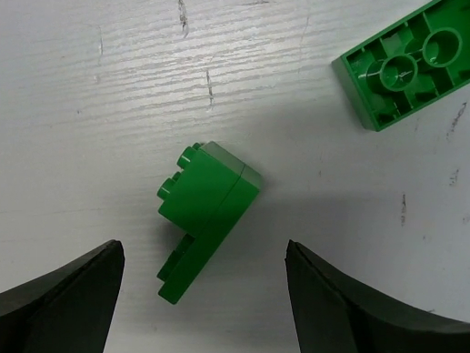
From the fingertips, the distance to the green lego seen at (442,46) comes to 4.7 inches.
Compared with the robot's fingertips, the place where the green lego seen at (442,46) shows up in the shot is higher.
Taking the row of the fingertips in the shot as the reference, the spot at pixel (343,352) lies below it.
